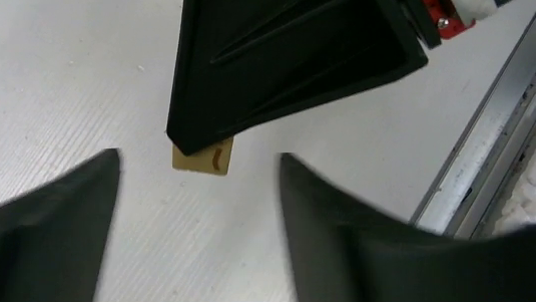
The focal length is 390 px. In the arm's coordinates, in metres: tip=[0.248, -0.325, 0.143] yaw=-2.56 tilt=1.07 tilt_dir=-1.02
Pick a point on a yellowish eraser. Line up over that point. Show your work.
Yellowish eraser: at (211, 161)
Where the gripper would land: (196, 159)
Error right in the image ≈ 0.005 m
Error up in the image ≈ -0.001 m
Image right, in the arm's axes = (cos(yaw), sin(yaw)) = (cos(-2.56), sin(-2.56)) = (-0.836, -0.549)
Image up, in the arm's axes = (-sin(yaw), cos(yaw)) = (0.549, -0.836)
Move = error right · image right + error up · image up = 0.005 · (-0.836, -0.549) + (-0.001) · (0.549, -0.836) = (-0.005, -0.002) m
Target = tip + move = (0.248, -0.325) + (-0.005, -0.002) = (0.243, -0.327) m
Length of the move = √((-0.005)² + (-0.002)²) = 0.005 m
Lined up before the move (within 0.02 m)? 0.005 < 0.02, so yes
